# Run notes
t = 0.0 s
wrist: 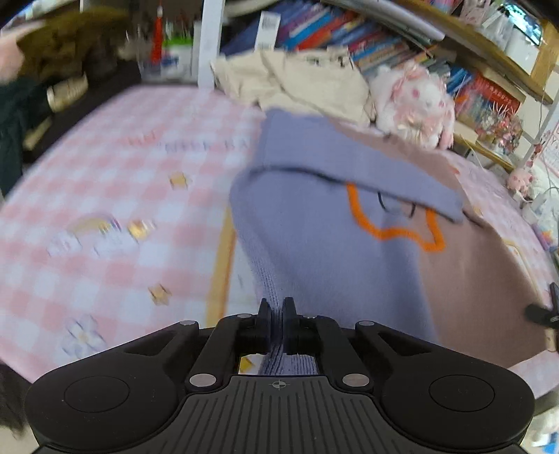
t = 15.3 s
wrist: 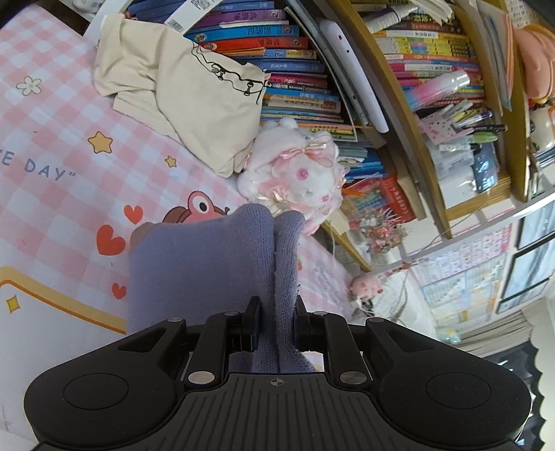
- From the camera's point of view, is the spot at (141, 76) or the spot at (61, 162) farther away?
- The spot at (141, 76) is farther.
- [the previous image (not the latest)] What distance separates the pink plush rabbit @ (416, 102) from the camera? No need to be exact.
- Around 41 cm.
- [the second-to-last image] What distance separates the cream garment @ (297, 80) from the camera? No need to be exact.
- About 44 cm.
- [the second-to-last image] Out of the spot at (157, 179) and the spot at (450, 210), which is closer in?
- The spot at (157, 179) is closer to the camera.
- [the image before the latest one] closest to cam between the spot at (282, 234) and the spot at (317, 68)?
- The spot at (282, 234).
